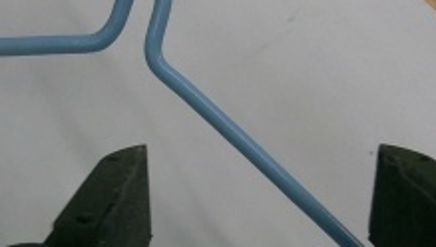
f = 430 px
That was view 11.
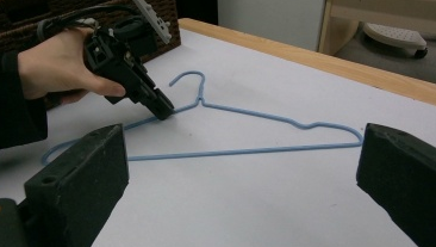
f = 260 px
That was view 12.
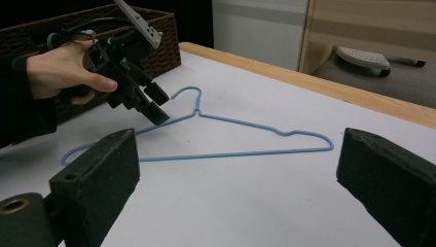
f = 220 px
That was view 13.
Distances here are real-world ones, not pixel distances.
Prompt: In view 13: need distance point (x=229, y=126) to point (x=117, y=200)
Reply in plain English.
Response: I'd say 29.4cm.

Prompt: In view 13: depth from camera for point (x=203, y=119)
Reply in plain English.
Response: It's about 38.4cm away.

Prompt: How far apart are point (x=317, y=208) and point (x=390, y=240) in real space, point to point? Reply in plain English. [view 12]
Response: The distance is about 6.1cm.

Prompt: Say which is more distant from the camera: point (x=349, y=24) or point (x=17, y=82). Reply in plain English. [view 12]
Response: Point (x=349, y=24) is further away.

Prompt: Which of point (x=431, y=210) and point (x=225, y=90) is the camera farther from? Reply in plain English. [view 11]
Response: I think point (x=225, y=90).

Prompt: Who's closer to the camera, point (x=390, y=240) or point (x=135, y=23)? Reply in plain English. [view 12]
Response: Point (x=390, y=240) is closer to the camera.

